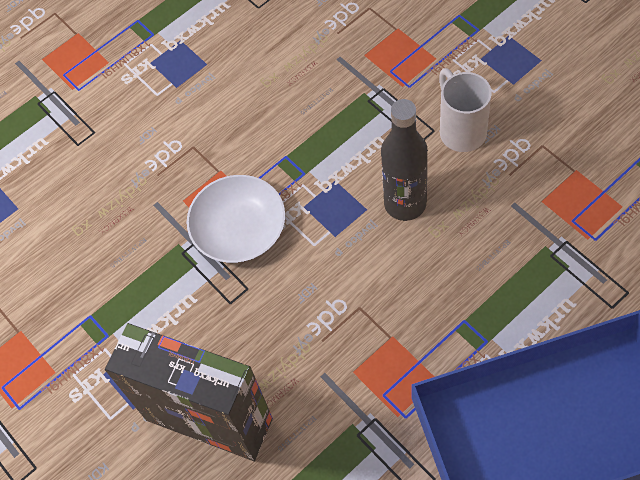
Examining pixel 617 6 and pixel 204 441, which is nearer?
pixel 204 441

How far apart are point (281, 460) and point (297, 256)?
0.933 ft

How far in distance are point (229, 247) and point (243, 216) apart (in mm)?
51

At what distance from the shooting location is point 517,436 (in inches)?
49.54

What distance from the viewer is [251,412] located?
3.891 feet

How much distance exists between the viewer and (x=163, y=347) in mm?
1139

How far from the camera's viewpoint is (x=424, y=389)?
126.8 cm

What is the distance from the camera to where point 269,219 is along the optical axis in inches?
55.95

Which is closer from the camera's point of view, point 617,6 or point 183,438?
point 183,438

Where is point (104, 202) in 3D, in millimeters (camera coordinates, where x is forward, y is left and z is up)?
(1465, 311, 54)

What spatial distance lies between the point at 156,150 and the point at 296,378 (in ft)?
1.368

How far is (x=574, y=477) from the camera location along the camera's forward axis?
1230 millimetres

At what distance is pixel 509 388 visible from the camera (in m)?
1.287

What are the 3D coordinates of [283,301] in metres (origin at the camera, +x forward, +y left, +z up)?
(1.371, 0.049, -0.083)

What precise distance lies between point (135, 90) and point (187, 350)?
561mm

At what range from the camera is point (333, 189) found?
1.442m

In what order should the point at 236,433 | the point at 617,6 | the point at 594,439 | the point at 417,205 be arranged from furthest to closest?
the point at 617,6 → the point at 417,205 → the point at 594,439 → the point at 236,433
